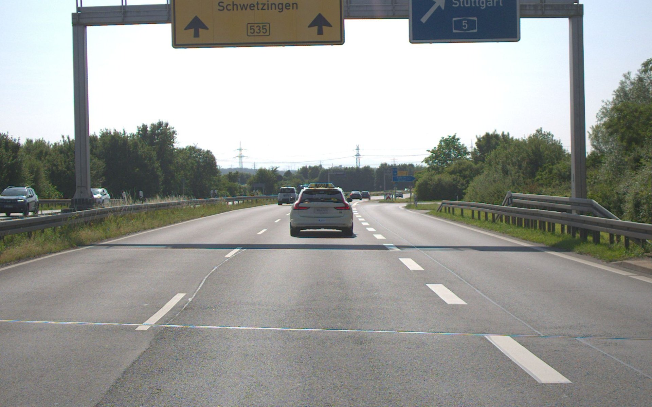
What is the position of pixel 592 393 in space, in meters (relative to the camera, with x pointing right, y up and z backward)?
(1.98, -1.42, -8.56)

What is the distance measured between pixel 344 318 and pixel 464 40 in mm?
23095

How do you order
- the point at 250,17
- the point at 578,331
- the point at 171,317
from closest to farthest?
1. the point at 578,331
2. the point at 171,317
3. the point at 250,17

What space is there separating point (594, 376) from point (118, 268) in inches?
493

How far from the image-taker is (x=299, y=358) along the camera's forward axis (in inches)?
405

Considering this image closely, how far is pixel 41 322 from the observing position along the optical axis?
12.7m

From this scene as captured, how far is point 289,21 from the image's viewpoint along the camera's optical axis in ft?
116

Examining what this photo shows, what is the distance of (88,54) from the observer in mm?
35561

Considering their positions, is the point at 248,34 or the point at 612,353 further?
the point at 248,34

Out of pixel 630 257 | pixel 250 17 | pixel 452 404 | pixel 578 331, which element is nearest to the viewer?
pixel 452 404

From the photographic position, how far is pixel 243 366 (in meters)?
9.79

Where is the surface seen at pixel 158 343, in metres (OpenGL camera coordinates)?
(-1.59, -1.38, -11.18)

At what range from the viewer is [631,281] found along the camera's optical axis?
61.7 ft

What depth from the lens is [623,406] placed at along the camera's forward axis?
8.11m

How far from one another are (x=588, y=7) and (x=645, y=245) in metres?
12.6

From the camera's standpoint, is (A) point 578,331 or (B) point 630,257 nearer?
(A) point 578,331

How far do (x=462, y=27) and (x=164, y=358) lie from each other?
26575mm

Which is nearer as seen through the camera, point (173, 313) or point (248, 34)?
point (173, 313)

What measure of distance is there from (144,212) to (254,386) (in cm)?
3389

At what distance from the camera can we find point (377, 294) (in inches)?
636

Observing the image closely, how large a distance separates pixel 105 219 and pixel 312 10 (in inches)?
348

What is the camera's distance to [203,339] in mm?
11395

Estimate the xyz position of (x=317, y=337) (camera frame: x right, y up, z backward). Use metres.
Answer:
(-0.06, -1.38, -11.63)
